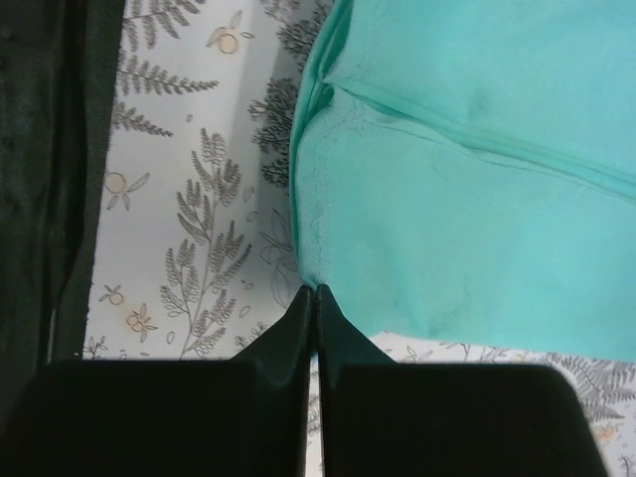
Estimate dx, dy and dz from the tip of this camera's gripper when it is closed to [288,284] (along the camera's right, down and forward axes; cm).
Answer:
(-1.3, 0.1, 4.4)

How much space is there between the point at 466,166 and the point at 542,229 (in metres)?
0.064

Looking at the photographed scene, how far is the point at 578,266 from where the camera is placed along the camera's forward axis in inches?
9.11

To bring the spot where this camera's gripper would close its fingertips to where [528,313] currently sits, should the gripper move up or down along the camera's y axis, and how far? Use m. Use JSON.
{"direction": "down", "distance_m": 0.023}

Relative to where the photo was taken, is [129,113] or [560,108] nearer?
[129,113]

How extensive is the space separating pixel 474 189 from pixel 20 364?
0.229 metres

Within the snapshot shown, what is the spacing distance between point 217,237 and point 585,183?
198 millimetres

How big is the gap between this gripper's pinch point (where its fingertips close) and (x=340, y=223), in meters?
0.045

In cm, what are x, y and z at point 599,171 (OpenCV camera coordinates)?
(15.5, -3.9, 21.3)

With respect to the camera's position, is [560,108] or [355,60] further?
[560,108]

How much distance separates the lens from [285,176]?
177 millimetres

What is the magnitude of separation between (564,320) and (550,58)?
154mm

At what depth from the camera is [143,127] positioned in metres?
0.157

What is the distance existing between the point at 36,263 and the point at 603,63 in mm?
285

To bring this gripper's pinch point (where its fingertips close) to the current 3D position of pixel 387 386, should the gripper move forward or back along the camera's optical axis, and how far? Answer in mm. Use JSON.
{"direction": "back", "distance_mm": 117}

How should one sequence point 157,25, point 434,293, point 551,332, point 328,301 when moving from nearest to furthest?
point 328,301 < point 157,25 < point 434,293 < point 551,332

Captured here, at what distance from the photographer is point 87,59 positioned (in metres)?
0.146

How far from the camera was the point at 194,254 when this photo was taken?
177 millimetres

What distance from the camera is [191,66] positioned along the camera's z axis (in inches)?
6.10

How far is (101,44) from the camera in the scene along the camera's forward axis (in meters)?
0.145

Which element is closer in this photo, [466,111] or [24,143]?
[24,143]

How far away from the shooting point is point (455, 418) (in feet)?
0.100

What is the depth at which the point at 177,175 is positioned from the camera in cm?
16.5

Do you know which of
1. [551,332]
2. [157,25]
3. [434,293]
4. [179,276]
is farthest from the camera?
[551,332]

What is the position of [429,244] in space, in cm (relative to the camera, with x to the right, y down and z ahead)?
(5.7, 0.1, 20.1)

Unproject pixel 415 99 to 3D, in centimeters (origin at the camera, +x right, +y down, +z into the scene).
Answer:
(4.4, -6.5, 17.6)
